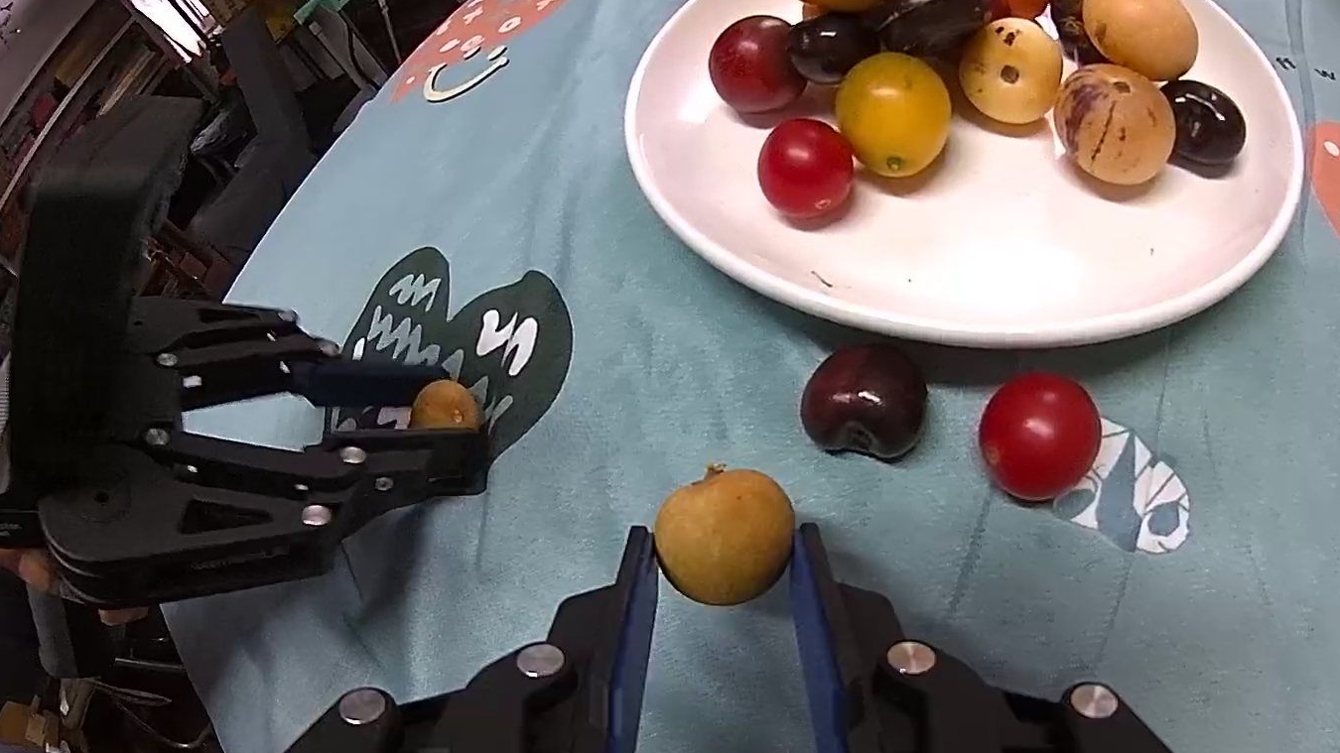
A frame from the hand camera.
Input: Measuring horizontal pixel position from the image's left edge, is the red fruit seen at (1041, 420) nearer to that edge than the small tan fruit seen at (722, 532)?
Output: No
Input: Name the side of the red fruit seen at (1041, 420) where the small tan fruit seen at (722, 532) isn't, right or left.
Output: Right
